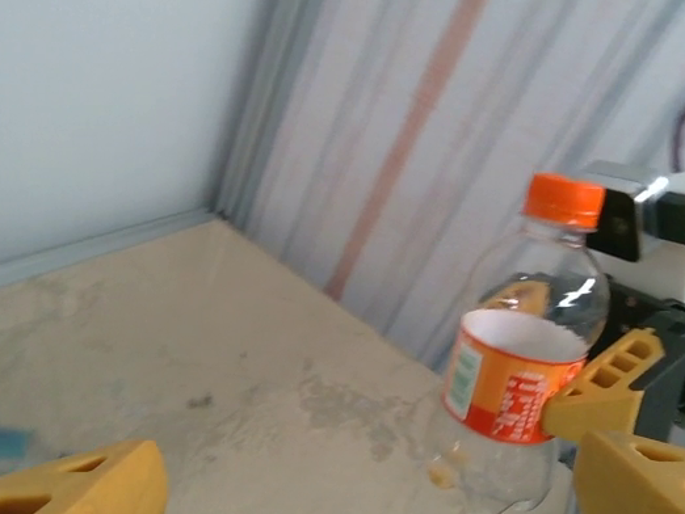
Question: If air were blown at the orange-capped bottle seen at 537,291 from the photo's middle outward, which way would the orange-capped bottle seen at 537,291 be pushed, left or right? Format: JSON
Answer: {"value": "right"}

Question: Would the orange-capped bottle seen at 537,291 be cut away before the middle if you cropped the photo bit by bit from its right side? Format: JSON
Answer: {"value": "yes"}

